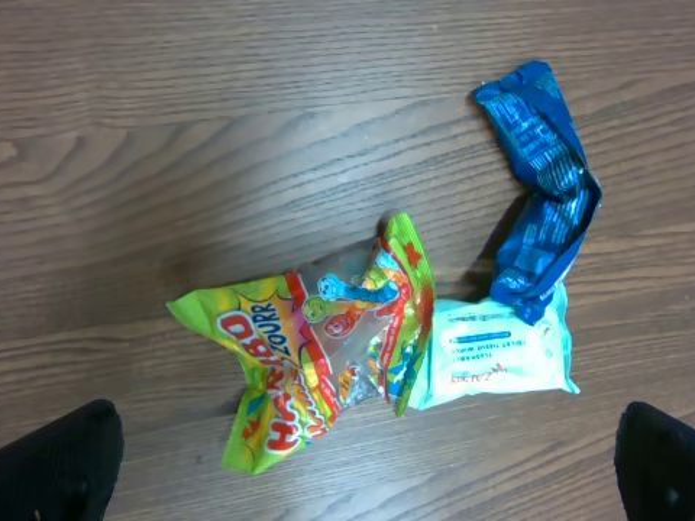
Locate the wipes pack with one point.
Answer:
(498,348)

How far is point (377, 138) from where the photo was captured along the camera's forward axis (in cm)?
32.9

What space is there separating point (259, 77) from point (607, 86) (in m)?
0.260

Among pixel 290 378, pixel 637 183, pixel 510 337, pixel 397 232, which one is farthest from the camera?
pixel 637 183

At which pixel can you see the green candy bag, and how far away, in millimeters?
[310, 355], 279 millimeters

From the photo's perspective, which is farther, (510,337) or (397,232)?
(510,337)

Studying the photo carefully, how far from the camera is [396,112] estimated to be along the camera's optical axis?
32.9cm

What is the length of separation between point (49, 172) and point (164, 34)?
0.372 feet

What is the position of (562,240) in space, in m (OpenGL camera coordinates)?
(0.150, 0.014, -0.323)

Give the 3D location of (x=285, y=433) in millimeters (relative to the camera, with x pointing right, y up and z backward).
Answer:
(-39, -109, -297)

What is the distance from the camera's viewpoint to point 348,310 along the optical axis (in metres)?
0.297

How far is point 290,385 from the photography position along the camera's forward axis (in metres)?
0.289

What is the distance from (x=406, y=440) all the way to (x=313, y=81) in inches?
10.70

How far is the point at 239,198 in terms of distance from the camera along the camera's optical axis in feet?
1.047

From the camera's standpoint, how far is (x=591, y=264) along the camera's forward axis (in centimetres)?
36.8

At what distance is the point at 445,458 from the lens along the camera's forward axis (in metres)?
0.368

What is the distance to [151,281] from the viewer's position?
317mm

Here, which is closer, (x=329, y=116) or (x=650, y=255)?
(x=329, y=116)

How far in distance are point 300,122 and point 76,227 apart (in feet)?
0.526

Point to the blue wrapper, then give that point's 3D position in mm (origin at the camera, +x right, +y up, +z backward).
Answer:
(543, 188), at (139, 51, -328)
